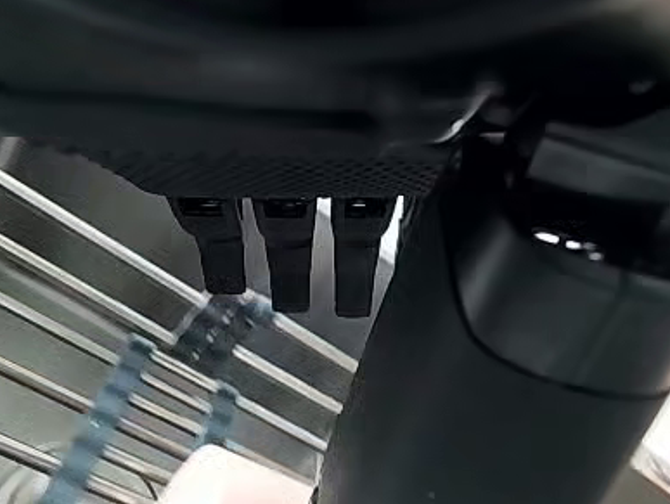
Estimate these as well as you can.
The point at x=665, y=395 is less than 5.9 inches from camera, true?
A. No B. Yes
=> B.
Work out how far the point at x=42, y=103 is from the point at x=492, y=317.
A. 2 inches B. 6 inches C. 1 inch D. 4 inches
=> A.
Find the distance between the point at x=502, y=432 and the camera.
A. 3 inches B. 4 inches
=> A.
What's the camera's distance to the point at x=42, y=103?
A. 1 inch B. 2 inches
=> B.
